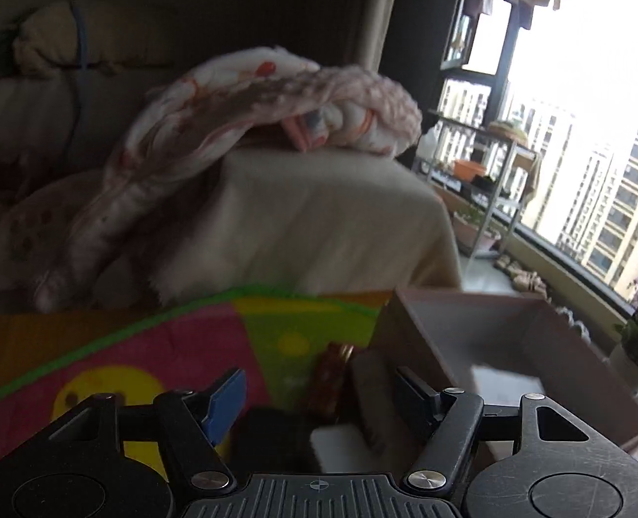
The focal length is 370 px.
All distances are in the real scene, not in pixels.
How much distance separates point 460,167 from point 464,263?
653 mm

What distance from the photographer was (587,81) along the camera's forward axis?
1644mm

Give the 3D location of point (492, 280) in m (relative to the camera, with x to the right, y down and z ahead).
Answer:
(0.973, 0.108, 1.903)

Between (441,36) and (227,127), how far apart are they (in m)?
0.864

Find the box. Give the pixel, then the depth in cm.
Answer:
(538, 349), 34.4 cm

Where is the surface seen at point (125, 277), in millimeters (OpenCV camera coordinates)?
(-192, 16, 331)

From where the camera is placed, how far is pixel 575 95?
69.29 inches

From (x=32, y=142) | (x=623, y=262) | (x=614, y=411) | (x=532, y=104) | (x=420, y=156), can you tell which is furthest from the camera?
(x=420, y=156)

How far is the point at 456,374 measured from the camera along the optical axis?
308mm

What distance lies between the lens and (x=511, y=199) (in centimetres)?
200.8

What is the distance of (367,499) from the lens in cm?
5.5

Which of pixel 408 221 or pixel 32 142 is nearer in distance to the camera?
pixel 408 221

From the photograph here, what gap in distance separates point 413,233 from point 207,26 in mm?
792

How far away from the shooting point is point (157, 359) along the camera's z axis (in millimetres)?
253

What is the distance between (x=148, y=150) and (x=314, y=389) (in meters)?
0.283

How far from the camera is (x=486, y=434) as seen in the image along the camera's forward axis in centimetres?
8.3

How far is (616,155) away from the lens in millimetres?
1601

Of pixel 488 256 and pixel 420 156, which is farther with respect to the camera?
pixel 420 156
